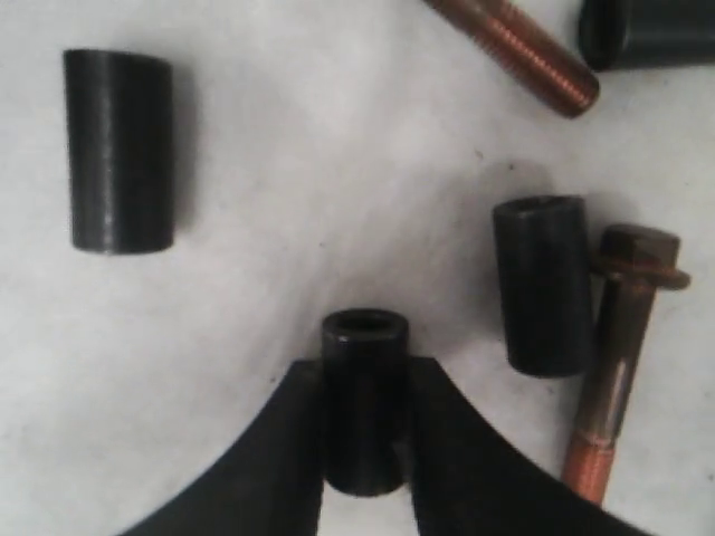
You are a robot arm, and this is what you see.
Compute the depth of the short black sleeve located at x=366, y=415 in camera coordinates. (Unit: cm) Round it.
around 10 cm
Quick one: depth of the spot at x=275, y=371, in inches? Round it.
around 5 in
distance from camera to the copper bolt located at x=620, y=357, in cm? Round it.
around 11 cm
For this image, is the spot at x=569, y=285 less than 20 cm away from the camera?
yes
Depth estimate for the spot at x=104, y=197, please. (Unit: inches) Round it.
around 4 in
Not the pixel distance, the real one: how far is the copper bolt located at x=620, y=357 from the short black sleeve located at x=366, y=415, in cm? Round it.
around 5 cm
